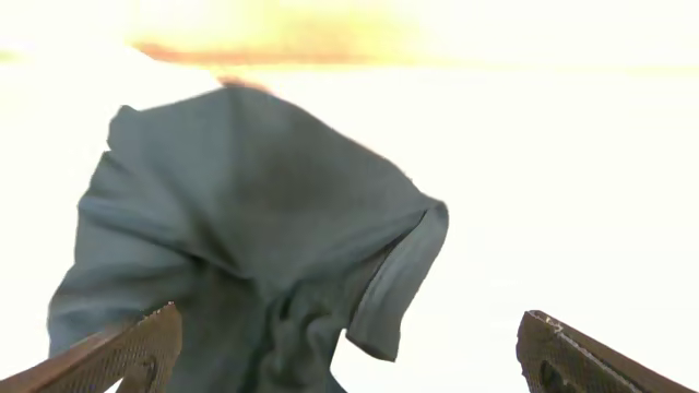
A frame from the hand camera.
**Question:** What's the horizontal offset of the black garment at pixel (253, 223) from the tool tip in this view?
**Answer:** Left by 52 mm

**Question:** How far ahead, along the approach direction, is the black garment from the gripper fingers?
**Answer:** 98 mm

